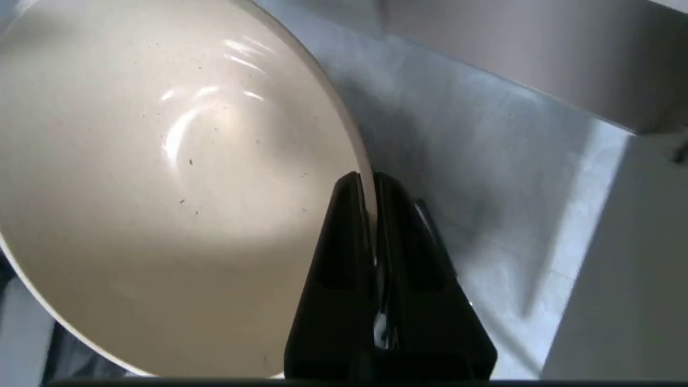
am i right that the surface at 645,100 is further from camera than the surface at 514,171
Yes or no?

no

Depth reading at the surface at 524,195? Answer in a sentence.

The camera is 624 millimeters from the surface at 524,195.

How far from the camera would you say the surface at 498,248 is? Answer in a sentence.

The depth is 648 millimeters.

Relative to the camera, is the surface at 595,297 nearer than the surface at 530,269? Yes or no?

yes

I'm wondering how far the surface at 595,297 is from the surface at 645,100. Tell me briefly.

274 millimeters

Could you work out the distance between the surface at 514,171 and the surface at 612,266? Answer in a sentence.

That's roughly 223 millimeters.

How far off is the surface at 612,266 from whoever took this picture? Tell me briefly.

Roughly 447 millimeters from the viewpoint.

